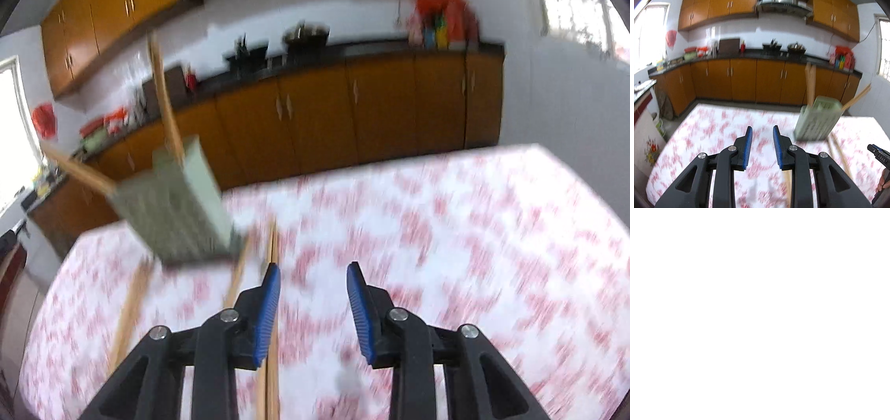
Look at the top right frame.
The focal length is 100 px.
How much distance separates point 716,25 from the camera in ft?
4.66

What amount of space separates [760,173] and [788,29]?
200.6 cm

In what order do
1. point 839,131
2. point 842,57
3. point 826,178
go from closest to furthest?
point 826,178, point 839,131, point 842,57

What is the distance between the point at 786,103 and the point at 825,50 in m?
1.37

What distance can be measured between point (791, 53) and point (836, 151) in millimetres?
1532

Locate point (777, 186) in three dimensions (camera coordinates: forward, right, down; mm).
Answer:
(188, 38, 207)

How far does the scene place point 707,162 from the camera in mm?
63

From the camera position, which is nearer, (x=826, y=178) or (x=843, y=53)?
(x=826, y=178)

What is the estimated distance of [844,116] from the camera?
1437 millimetres

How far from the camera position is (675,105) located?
1.11 m

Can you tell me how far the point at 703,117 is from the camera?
1.264ft

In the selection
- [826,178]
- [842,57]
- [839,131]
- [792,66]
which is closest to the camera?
[826,178]

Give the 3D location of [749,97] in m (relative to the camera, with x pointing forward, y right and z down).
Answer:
(1.580, -0.204, -0.095)

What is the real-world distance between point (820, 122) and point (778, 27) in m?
1.84

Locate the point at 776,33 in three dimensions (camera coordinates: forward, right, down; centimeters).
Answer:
(149.3, 25.6, -125.8)

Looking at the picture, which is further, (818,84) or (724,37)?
(724,37)

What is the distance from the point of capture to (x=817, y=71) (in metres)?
1.27

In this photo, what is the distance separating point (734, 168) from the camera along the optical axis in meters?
0.07

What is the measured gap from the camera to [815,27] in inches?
50.96

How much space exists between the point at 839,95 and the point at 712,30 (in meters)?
2.73

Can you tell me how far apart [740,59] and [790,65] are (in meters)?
0.68

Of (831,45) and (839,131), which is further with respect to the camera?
(831,45)

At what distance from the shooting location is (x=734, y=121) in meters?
0.38
